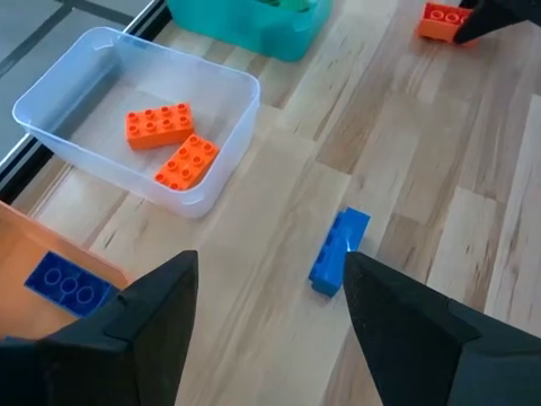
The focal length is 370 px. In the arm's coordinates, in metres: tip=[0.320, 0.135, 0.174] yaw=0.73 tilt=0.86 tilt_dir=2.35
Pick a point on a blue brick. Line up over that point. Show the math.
Blue brick: pixel (345, 236)
Where the gripper would land: (273, 353)
Error right in the image ~ 0.059 m
Error up in the image ~ 0.079 m
Image right, in the arm's axes = (cos(yaw), sin(yaw)) = (cos(0.73), sin(0.73)) = (0.745, 0.667)
Image up, in the arm's axes = (-sin(yaw), cos(yaw)) = (-0.667, 0.745)
Move = error right * image right + error up * image up = 0.059 * (0.745, 0.667) + 0.079 * (-0.667, 0.745) = (-0.009, 0.098) m
Goal = tip + move = (0.320, 0.135) + (-0.009, 0.098) = (0.311, 0.233) m
Distance to move = sqrt((-0.009)**2 + 0.098**2) = 0.098 m
Lined up before the move (within 0.02 m)? 0.098 >= 0.02, so no
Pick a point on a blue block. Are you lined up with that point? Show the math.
Blue block: pixel (59, 280)
Where the gripper would land: (273, 353)
Error right in the image ~ -0.164 m
Error up in the image ~ 0.051 m
Image right, in the arm's axes = (cos(yaw), sin(yaw)) = (cos(0.73), sin(0.73)) = (0.745, 0.667)
Image up, in the arm's axes = (-sin(yaw), cos(yaw)) = (-0.667, 0.745)
Move = error right * image right + error up * image up = -0.164 * (0.745, 0.667) + 0.051 * (-0.667, 0.745) = (-0.156, -0.071) m
Goal = tip + move = (0.320, 0.135) + (-0.156, -0.071) = (0.164, 0.064) m
Distance to move = sqrt((-0.156)**2 + (-0.071)**2) = 0.171 m
Lined up (within 0.02 m)? 0.171 >= 0.02, so no
